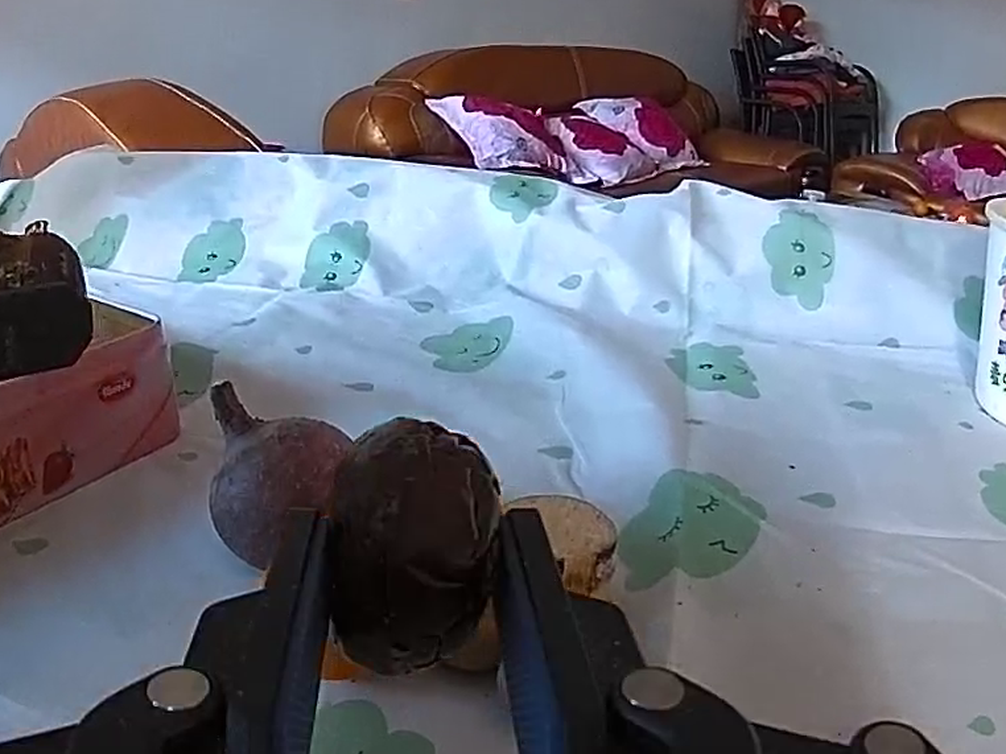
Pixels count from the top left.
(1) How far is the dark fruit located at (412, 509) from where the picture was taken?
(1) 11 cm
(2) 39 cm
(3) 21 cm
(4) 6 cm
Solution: 1
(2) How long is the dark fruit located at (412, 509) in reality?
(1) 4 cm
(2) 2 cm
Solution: 1
